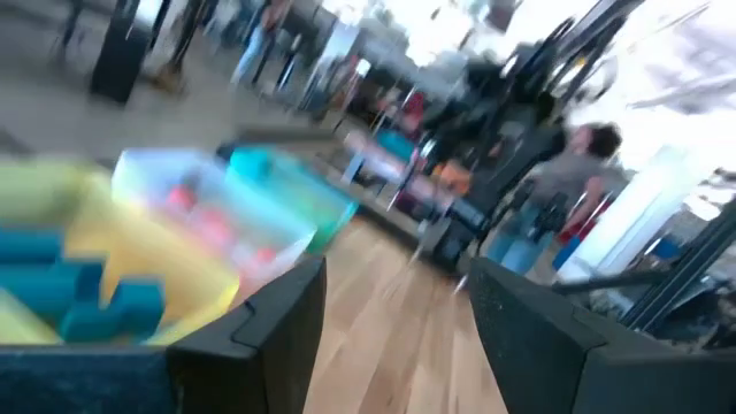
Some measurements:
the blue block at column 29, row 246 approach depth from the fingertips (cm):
13.0
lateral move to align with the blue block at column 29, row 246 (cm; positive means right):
-24.3
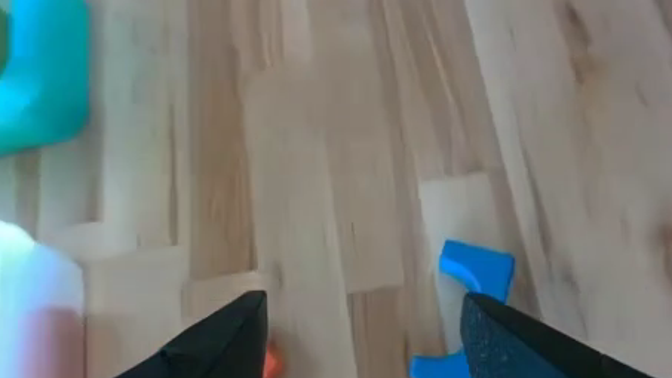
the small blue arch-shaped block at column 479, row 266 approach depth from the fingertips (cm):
8.6
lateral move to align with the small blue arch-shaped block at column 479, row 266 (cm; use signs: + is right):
5.2
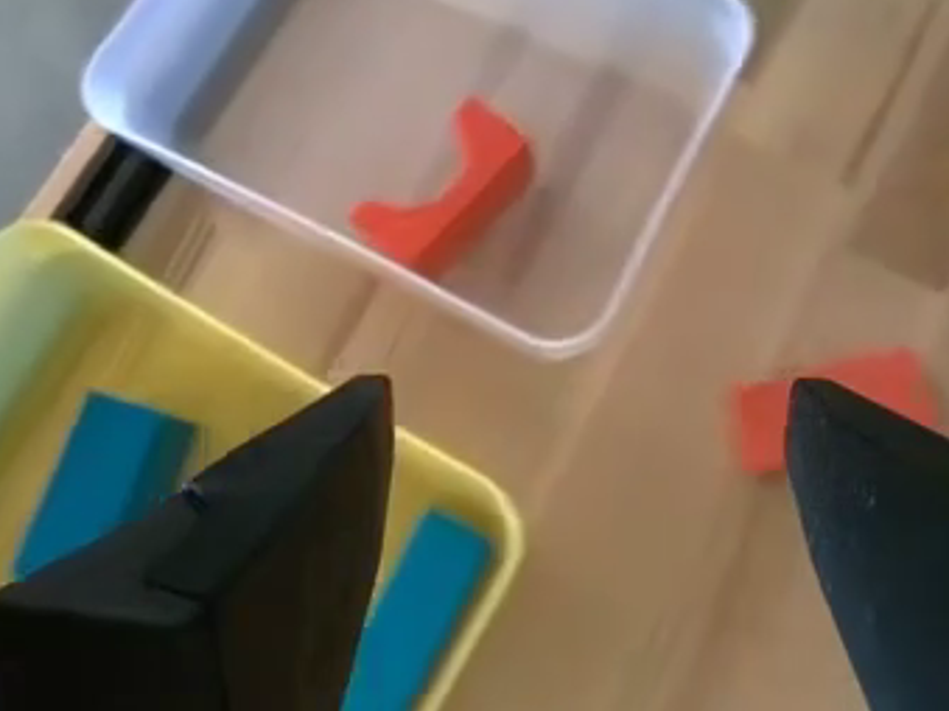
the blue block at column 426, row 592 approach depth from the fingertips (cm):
12.9
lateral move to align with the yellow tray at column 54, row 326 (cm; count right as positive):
-17.4
